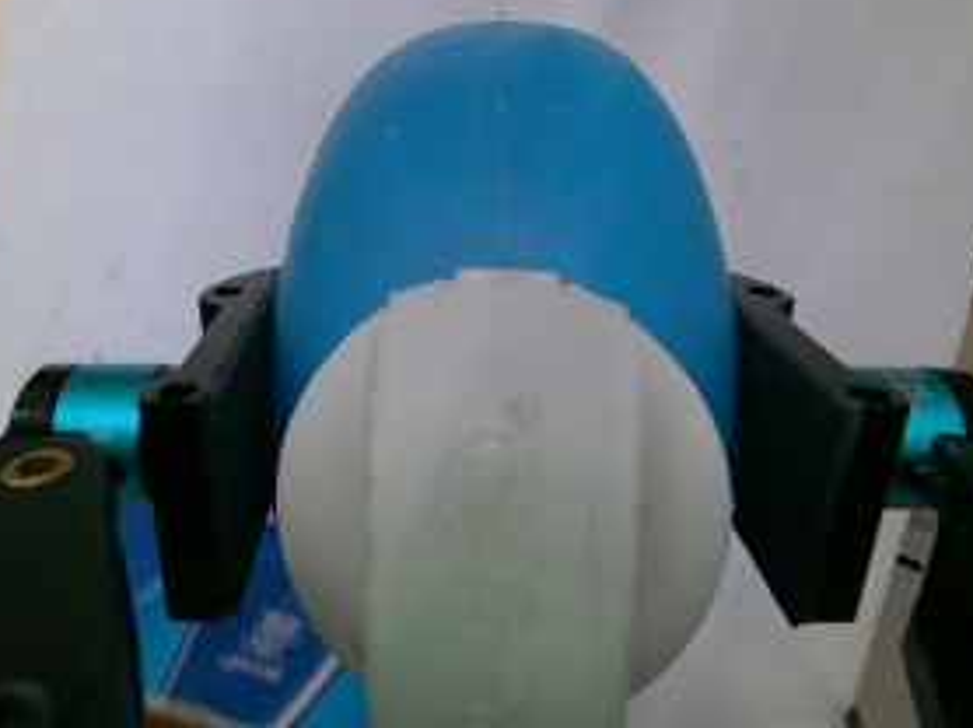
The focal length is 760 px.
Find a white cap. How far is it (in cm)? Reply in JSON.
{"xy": [505, 491], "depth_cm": 5.7}
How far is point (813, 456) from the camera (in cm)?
7.9
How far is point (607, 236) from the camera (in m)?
0.082
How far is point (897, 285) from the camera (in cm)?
35.1
